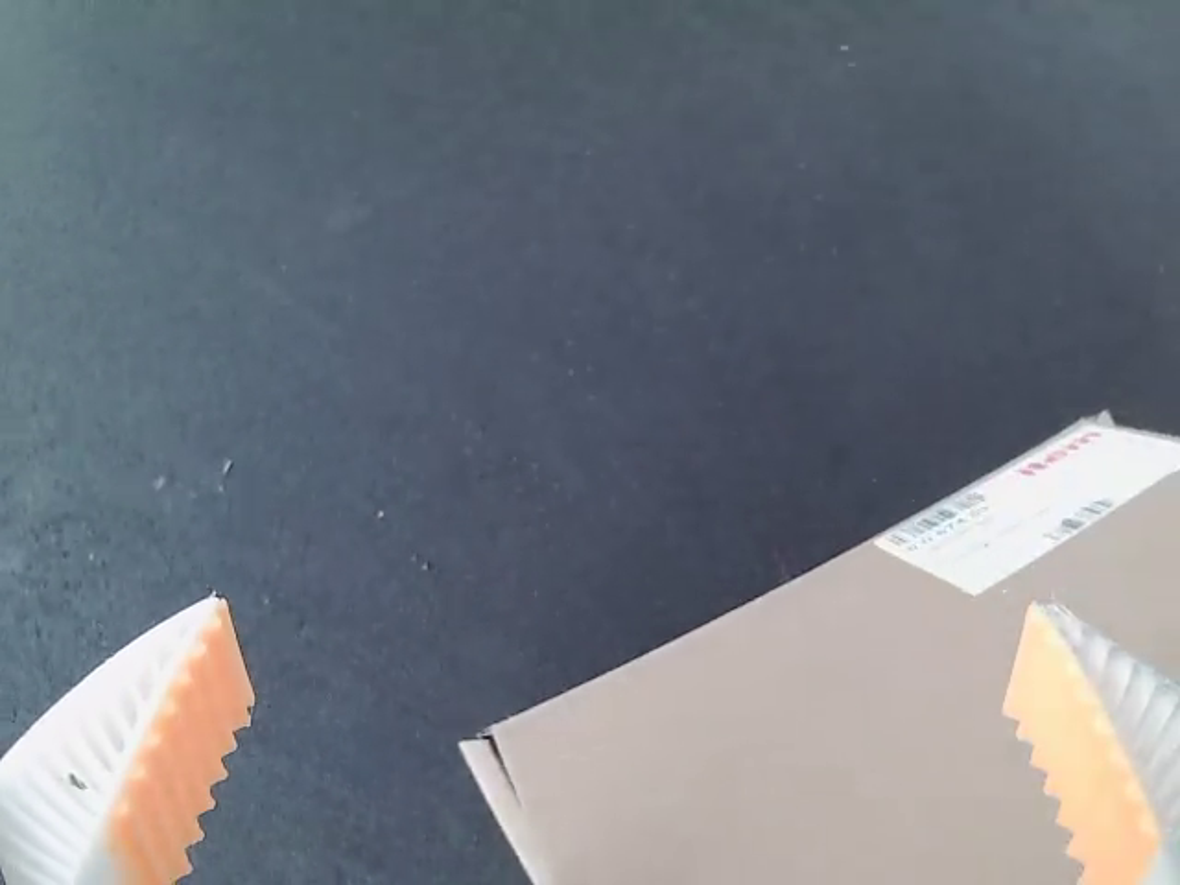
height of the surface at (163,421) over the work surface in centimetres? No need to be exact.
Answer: 0
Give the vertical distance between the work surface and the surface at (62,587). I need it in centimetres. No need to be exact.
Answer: 0
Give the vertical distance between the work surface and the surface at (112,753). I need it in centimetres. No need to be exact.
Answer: 20
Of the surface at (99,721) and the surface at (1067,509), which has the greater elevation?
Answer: surface at (99,721)
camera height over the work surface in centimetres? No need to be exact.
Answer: 30
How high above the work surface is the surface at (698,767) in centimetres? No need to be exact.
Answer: 10
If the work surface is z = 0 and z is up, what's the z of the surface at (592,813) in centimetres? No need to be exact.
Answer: 10
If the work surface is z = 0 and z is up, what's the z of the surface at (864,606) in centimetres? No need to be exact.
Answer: 10
